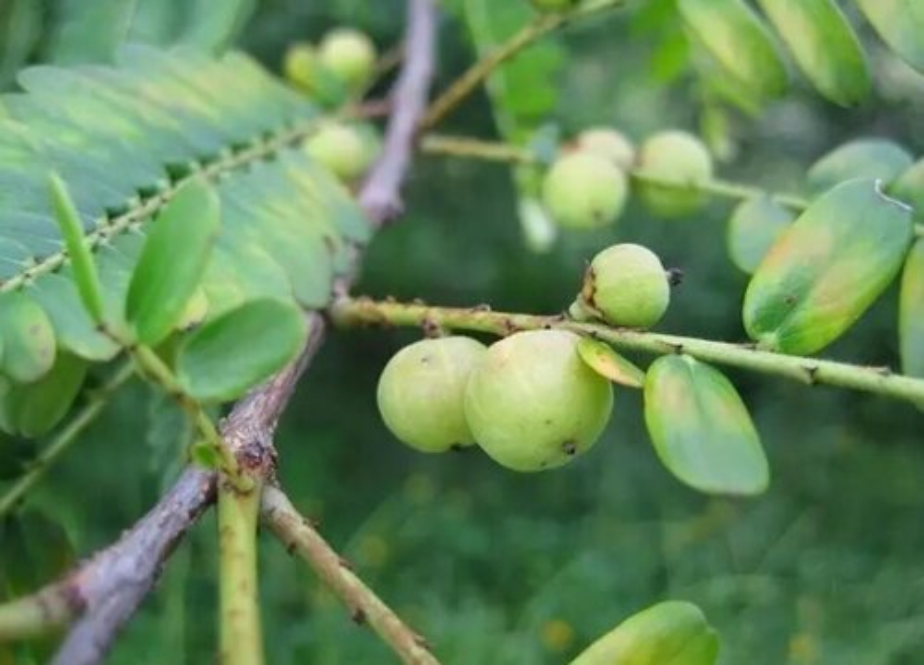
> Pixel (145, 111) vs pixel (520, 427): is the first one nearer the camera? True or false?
false
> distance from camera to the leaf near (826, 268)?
21.1 centimeters
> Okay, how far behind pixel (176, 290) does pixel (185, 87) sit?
8.2 centimeters
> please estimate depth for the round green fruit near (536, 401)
20.4 centimeters
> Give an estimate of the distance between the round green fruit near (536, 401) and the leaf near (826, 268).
3.0 centimeters
